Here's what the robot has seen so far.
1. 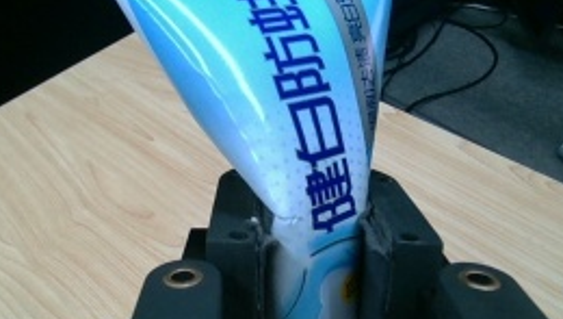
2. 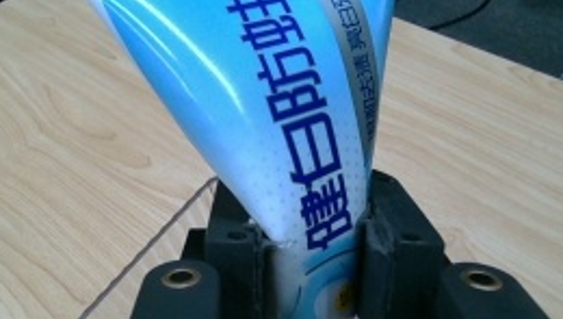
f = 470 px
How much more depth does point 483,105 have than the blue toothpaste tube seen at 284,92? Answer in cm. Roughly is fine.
26
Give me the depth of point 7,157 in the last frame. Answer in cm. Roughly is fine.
34
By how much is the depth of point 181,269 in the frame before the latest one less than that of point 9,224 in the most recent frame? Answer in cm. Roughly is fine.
23
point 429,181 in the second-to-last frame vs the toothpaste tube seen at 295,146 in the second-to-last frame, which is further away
point 429,181 in the second-to-last frame
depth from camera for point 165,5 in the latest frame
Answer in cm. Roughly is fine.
8
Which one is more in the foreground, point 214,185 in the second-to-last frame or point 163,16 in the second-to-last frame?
point 163,16 in the second-to-last frame
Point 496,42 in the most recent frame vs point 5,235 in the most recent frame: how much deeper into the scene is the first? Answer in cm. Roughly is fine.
106
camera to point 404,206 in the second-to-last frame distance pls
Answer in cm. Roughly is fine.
9
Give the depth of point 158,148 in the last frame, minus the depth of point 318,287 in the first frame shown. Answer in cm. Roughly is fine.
25
